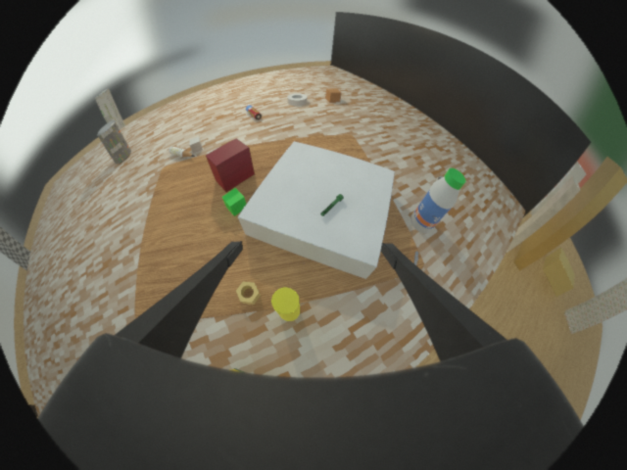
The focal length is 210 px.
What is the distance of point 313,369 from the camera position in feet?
0.687

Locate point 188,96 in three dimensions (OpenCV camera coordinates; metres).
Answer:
(-0.510, -0.566, 0.598)

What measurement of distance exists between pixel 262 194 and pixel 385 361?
0.910ft

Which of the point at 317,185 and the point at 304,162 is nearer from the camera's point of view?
the point at 317,185

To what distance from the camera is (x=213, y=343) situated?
215 millimetres

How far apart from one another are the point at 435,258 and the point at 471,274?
0.084 metres

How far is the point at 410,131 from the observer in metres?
0.488

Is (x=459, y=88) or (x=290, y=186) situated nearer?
(x=290, y=186)

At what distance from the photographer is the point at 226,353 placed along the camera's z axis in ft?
0.690

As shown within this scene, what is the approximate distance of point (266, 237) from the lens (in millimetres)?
274

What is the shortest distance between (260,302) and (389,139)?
0.460 metres

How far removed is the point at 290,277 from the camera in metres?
0.267

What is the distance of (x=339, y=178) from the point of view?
29.9cm

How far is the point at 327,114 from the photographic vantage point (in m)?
0.495

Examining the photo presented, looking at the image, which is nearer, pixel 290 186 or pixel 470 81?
pixel 290 186

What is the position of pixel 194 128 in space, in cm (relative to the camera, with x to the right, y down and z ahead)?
(-33.0, -29.5, 45.2)

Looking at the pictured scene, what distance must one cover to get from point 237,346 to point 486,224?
0.512 m
